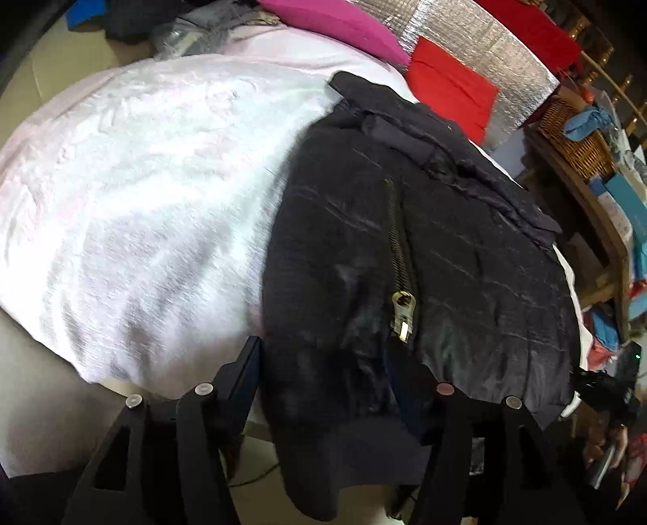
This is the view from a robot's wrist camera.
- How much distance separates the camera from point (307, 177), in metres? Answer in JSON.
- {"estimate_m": 0.165}
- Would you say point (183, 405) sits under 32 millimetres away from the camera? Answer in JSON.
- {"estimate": false}
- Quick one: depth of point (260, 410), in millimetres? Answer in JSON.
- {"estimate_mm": 103}
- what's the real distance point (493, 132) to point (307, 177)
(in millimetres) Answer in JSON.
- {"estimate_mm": 1157}
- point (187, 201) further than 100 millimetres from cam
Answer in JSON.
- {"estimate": true}
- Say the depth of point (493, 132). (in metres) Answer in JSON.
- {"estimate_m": 0.780}
